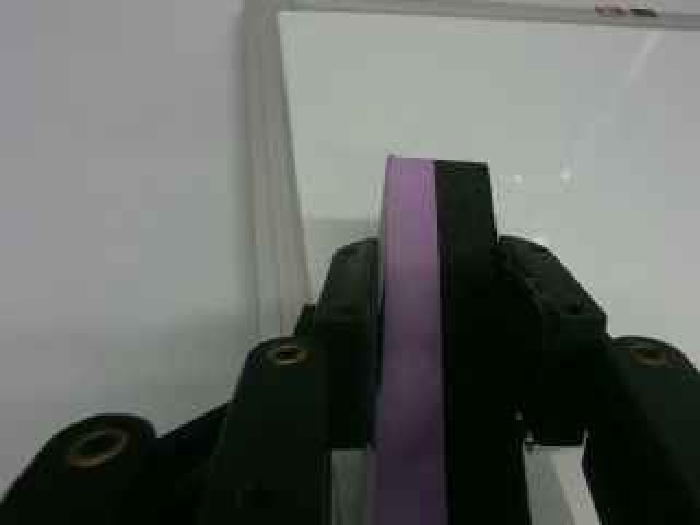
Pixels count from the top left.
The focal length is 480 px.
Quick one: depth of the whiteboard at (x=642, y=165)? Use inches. 8.5
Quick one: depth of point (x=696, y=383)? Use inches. 2.4
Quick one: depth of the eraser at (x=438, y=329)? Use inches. 3.6
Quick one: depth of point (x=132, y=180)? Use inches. 7.7
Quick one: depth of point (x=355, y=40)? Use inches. 9.8
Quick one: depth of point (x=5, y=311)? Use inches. 6.4
